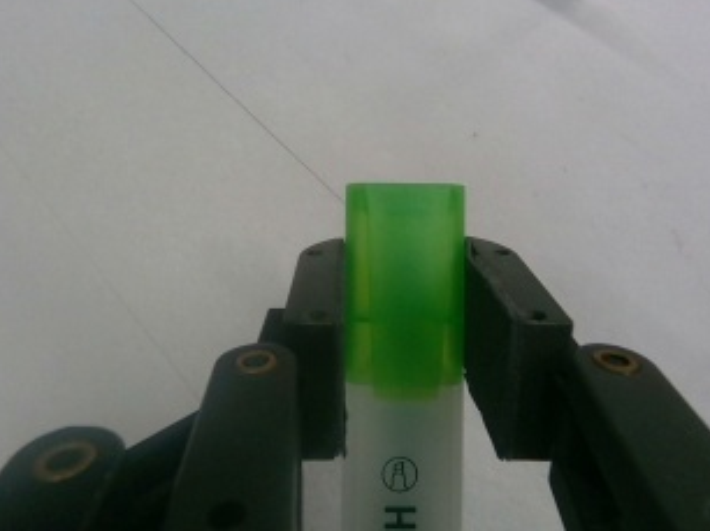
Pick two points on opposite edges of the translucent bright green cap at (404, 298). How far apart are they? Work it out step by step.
Physical size ≈ 3.7 cm
Edge pixels: (404, 184), (404, 395)
Apparent size = 395 - 184 = 211 px
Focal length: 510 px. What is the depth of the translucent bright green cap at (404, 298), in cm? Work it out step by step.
Depth = focal length · physical size / apparent size = 510 · 3.7 / 211 = 8.9 cm
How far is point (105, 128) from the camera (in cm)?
22.7
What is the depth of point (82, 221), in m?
0.211
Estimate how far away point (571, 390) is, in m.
0.068
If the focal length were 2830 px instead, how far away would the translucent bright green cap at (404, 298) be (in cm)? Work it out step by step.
Depth = focal length · physical size / apparent size = 2830 · 3.7 / 211 = 49.6 cm
